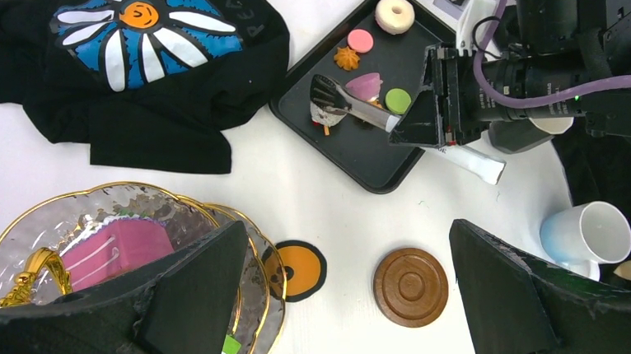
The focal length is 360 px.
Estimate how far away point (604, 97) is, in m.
0.238
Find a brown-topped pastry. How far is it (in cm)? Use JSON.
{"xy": [345, 57], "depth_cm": 58.4}
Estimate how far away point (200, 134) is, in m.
0.484
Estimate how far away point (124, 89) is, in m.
0.470
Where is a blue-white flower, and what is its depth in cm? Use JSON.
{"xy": [144, 32], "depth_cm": 43.8}
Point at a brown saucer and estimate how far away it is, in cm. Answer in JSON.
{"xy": [411, 283], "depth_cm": 50.4}
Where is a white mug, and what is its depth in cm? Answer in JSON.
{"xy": [586, 246], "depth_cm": 48.8}
